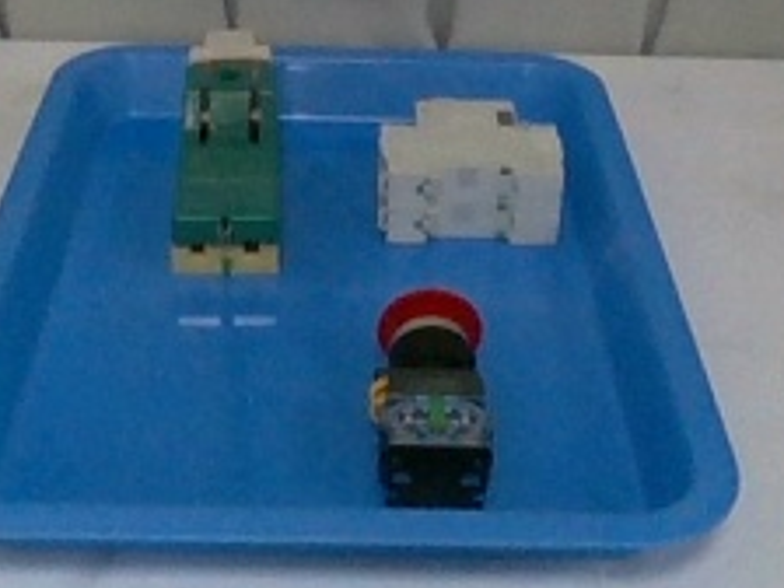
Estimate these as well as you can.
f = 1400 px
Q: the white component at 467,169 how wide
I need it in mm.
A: 75 millimetres
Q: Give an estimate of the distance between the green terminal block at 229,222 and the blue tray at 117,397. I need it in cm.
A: 8.9 centimetres
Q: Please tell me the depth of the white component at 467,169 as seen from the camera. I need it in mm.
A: 579 millimetres
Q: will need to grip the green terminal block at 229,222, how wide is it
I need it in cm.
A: 4.2 centimetres
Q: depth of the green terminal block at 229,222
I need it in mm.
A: 556 millimetres
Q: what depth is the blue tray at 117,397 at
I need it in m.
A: 0.503 metres
